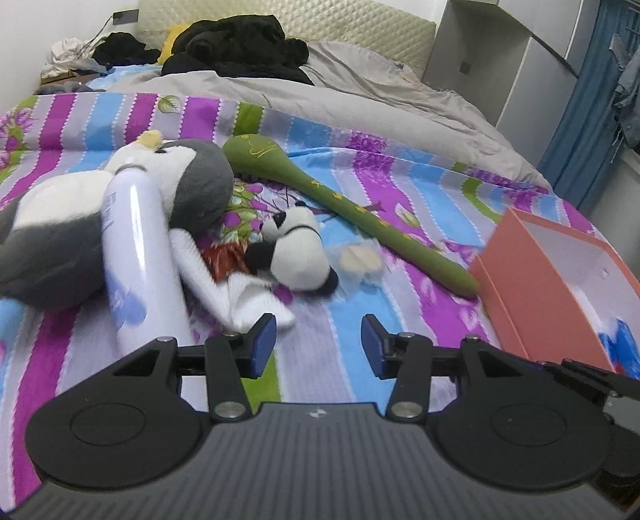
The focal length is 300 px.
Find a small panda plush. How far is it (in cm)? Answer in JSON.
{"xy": [292, 251], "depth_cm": 28.2}
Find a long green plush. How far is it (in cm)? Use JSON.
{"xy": [254, 156], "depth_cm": 43.8}
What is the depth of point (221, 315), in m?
0.248
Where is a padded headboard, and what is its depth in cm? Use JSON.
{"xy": [403, 37], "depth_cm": 150.4}
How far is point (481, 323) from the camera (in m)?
0.332
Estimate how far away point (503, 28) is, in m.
1.324
